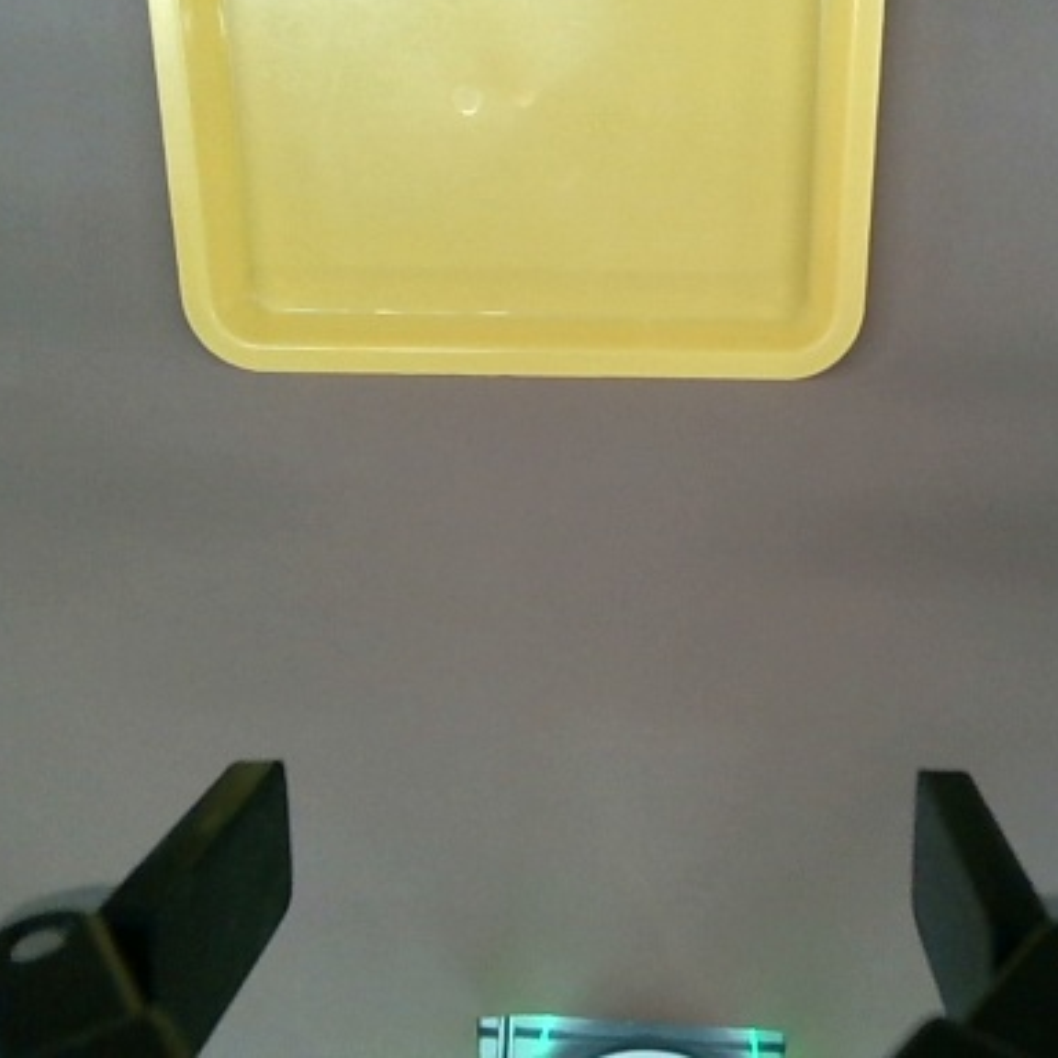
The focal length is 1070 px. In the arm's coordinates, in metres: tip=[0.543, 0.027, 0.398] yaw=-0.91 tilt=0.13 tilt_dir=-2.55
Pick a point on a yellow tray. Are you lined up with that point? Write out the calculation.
Yellow tray: at (519, 50)
Going straight down, the gripper lands at: (660, 325)
Error right in the picture ≈ -0.066 m
Error up in the picture ≈ 0.135 m
Picture right, in the arm's axes = (cos(yaw), sin(yaw)) = (cos(-0.91), sin(-0.91)) = (0.614, -0.790)
Picture up, in the arm's axes = (-sin(yaw), cos(yaw)) = (0.790, 0.614)
Move = error right * picture right + error up * picture up = -0.066 * (0.614, -0.790) + 0.135 * (0.790, 0.614) = (0.066, 0.135) m
Target = tip + move = (0.543, 0.027) + (0.066, 0.135) = (0.609, 0.162) m
Length of the move = sqrt(0.066^2 + 0.135^2) = 0.150 m
Lined up (within 0.02 m)? 0.150 >= 0.02, so no
